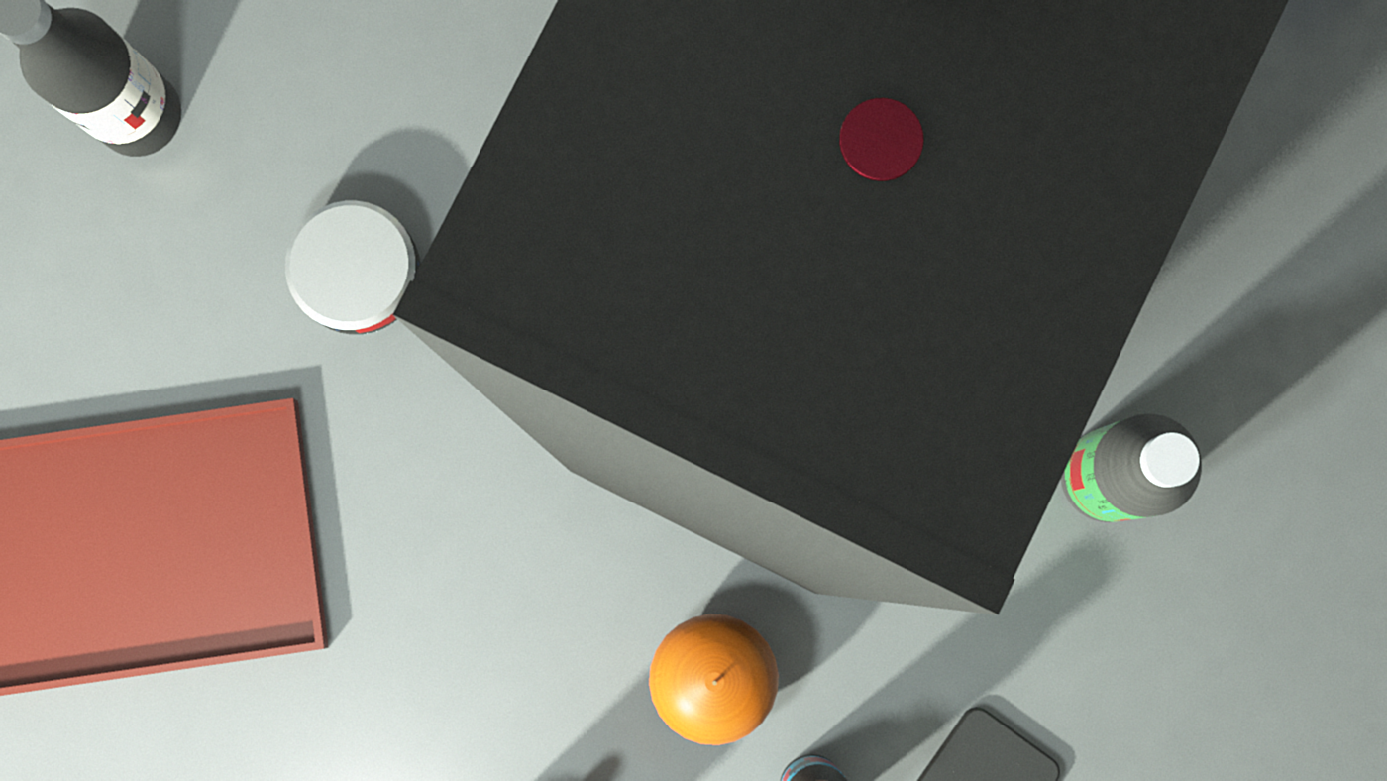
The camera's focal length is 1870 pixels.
### how far is it pixel (x=1182, y=56) to the can located at (x=351, y=267)
0.788 meters

### camera to the can located at (x=351, y=267) distance pls
1.212 meters

### depth of pixel (x=377, y=228)
1.215 meters

### Which is the more distant of pixel (x=1160, y=497) and the coin located at (x=881, y=139)?
Pixel (x=1160, y=497)

